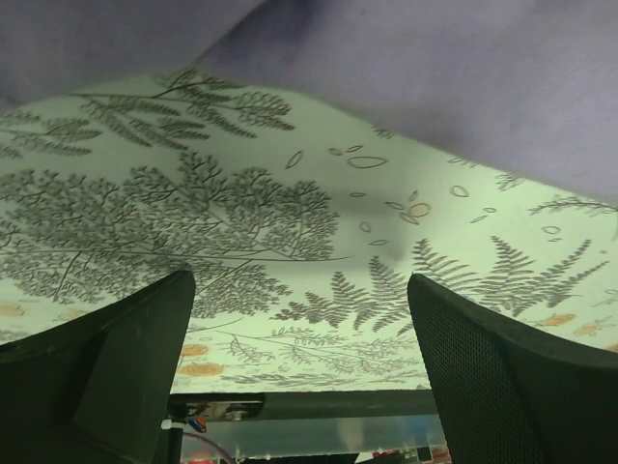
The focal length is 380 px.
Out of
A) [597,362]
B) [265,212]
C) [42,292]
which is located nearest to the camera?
[597,362]

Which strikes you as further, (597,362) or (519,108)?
(519,108)

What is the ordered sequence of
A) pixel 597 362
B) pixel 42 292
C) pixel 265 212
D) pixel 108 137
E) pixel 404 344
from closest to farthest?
pixel 597 362 → pixel 108 137 → pixel 265 212 → pixel 42 292 → pixel 404 344

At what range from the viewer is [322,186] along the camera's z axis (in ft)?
0.382

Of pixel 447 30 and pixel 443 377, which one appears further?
pixel 443 377

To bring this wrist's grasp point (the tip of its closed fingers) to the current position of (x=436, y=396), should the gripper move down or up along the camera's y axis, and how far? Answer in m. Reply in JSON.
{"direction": "down", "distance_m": 0.032}

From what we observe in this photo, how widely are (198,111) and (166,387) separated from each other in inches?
3.46

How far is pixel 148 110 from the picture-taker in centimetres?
9.1

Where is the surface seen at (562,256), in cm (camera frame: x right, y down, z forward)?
(11.3, 0.9, 16.2)

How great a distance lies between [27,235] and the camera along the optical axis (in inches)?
4.97

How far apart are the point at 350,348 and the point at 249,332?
70 millimetres

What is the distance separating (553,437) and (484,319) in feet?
0.109

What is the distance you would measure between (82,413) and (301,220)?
0.267 ft

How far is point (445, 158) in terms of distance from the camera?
0.110 metres

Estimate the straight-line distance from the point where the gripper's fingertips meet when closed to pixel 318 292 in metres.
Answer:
0.028

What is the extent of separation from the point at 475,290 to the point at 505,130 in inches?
4.06

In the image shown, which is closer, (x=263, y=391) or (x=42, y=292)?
(x=42, y=292)

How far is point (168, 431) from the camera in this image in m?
0.306

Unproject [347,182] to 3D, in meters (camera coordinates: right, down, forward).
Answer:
(0.014, -0.016, 0.116)

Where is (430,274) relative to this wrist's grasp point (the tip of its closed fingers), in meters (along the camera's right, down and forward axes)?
(0.058, -0.001, 0.018)

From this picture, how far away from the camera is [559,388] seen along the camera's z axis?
6.1cm

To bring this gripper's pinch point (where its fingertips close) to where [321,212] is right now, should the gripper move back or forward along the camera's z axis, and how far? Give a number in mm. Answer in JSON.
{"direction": "back", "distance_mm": 22}

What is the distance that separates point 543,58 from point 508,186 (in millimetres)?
45

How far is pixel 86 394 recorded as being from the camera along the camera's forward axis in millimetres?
77

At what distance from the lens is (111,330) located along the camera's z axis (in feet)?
0.287

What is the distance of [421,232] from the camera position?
0.141 metres

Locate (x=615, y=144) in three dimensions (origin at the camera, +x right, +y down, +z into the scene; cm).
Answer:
(9.2, -2.7, 10.9)
